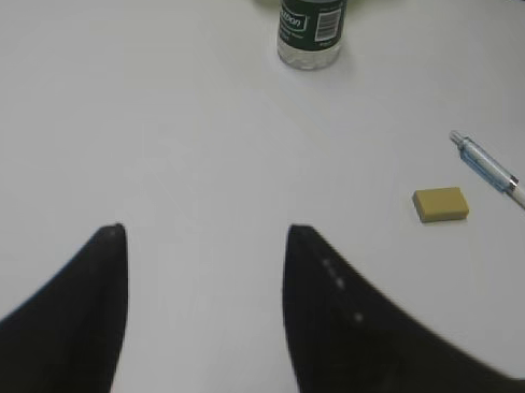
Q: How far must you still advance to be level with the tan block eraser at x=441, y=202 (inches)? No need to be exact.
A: roughly 9 inches
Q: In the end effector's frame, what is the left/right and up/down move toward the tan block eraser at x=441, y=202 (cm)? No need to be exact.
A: right: 17 centimetres, down: 11 centimetres
